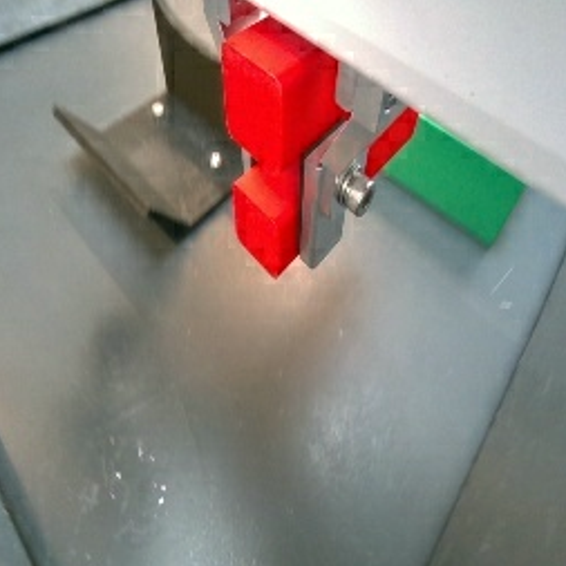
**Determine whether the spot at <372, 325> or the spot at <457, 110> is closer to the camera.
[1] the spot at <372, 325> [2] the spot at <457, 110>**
2

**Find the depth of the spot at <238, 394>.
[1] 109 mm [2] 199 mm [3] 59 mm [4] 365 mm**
2

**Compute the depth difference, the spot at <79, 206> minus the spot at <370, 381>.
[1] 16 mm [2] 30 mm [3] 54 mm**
3

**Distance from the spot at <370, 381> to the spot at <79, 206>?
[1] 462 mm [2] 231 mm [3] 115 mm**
2

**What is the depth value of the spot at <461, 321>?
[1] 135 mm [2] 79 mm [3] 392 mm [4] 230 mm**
4

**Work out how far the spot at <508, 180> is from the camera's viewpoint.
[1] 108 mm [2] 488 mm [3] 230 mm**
3

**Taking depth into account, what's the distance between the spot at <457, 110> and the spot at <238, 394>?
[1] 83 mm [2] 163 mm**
2

